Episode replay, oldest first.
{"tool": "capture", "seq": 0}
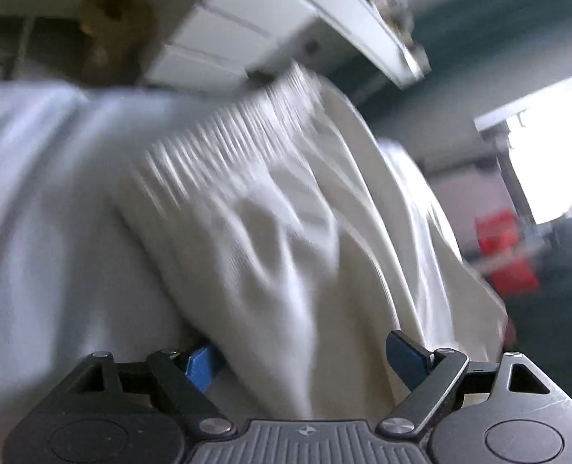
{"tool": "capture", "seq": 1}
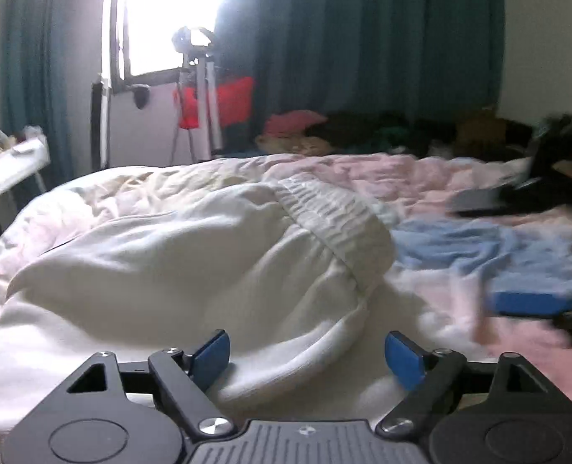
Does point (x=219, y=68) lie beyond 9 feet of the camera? No.
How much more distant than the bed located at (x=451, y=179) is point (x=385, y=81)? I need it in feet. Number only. 3
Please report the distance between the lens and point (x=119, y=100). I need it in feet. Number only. 5
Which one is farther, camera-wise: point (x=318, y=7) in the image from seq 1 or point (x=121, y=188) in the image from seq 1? point (x=318, y=7) in the image from seq 1
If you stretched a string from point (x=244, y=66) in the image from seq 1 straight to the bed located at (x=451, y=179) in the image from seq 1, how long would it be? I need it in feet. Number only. 4
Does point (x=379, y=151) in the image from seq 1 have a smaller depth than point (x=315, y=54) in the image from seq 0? Yes.
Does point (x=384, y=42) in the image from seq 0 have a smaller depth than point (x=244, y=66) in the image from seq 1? Yes.
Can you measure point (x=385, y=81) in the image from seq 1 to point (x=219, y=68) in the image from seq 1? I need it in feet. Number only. 3
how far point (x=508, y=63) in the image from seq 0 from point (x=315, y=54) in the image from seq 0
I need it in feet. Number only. 4
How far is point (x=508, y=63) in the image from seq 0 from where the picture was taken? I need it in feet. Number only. 4
